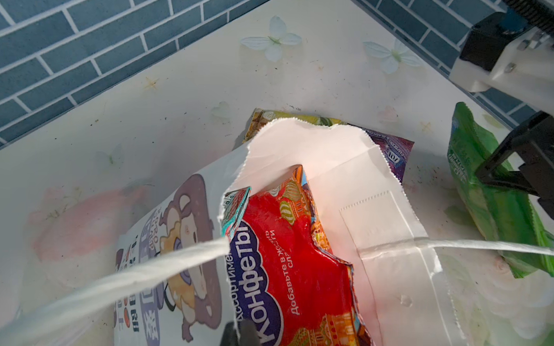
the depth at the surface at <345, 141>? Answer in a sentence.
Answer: The depth is 19.8 cm.
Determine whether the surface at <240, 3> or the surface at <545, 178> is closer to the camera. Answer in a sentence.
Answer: The surface at <545, 178> sits closer.
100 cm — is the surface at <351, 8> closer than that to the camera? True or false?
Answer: true
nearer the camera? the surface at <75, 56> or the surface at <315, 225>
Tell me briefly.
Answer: Closer: the surface at <315, 225>
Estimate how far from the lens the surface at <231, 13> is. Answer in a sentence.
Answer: The camera is 55.6 cm from the surface at <231, 13>.
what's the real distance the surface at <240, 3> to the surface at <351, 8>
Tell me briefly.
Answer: 24.3 cm or so.
